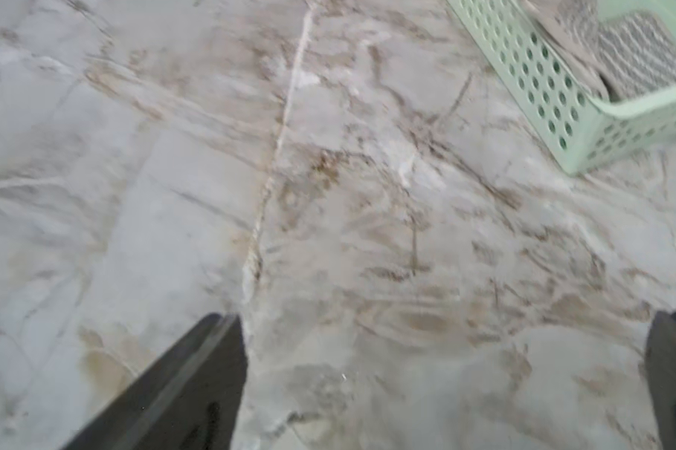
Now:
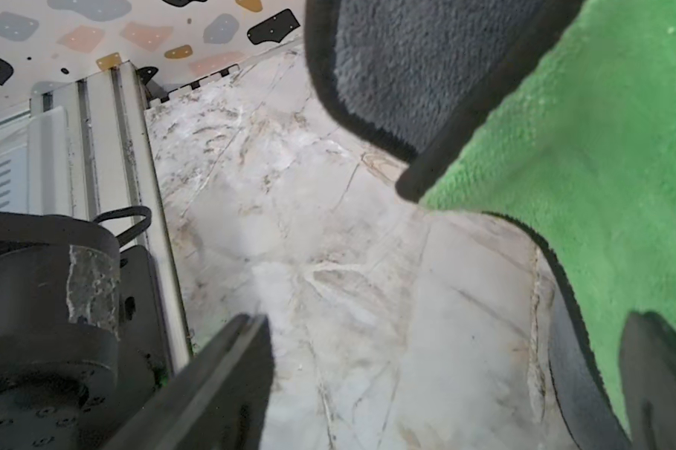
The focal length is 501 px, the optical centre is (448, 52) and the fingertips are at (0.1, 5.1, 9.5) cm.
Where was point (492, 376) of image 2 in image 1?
[204, 268]
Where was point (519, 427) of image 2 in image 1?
[225, 309]
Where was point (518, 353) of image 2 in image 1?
[237, 244]
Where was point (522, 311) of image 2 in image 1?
[249, 205]
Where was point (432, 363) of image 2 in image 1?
[134, 264]
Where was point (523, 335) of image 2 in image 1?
[246, 227]
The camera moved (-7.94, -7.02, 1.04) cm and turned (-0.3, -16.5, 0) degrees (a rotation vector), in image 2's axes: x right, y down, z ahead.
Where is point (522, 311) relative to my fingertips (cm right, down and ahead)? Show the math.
In image 1: (249, 205)
Lens distortion: small
Corrected for the turn = (249, 205) rotated by (0.3, 16.5, 0) degrees = (403, 192)
Shift in x = 403 - 522 = -119 px
Pixels from centre = 403 - 448 = -45 px
Depth = (focal length * move right - pixels from centre * move ahead) / shift = (501 * (-7.94) - (-45) * 1.04) / (-119) = (-3977.94 - (-46.8)) / (-119) = -3931.14 / (-119) = 33.0 cm
Right of the camera ≈ 4.9 cm
Down from the camera ≈ 16.0 cm
Offset = (right, down, depth) - fingertips = (4.9, 16.0, 33.0) - (0.1, 5.1, 9.5) = (4.8, 10.9, 23.5) cm
If I closed now, would that point be between the fingertips? no
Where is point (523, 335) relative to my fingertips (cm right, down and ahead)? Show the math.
In image 1: (246, 227)
Lens distortion: small
Corrected for the turn = (246, 227) rotated by (0.3, 16.5, 0) degrees = (400, 212)
Shift in x = 400 - 523 = -123 px
Pixels from centre = 400 - 448 = -48 px
Depth = (focal length * move right - pixels from centre * move ahead) / shift = (501 * (-7.94) - (-48) * 1.04) / (-123) = (-3977.94 - (-49.92)) / (-123) = -3928.02 / (-123) = 31.9 cm
Right of the camera ≈ 4.8 cm
Down from the camera ≈ 16.8 cm
Offset = (right, down, depth) - fingertips = (4.8, 16.8, 31.9) - (0.1, 5.1, 9.5) = (4.7, 11.7, 22.4) cm
If I closed now, would that point be between the fingertips? no
